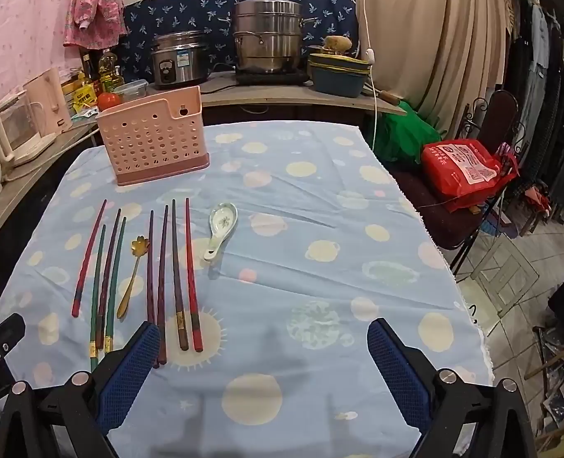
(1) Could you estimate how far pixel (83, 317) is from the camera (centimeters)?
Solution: 21.8 centimeters
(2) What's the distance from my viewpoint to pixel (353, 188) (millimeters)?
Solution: 406 millimeters
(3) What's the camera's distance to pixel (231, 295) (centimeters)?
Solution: 25.5 centimeters
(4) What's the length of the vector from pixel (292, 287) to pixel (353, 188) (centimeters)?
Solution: 21.9 centimeters
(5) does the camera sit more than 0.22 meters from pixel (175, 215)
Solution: yep
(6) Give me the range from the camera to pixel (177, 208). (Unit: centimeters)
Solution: 35.8 centimeters
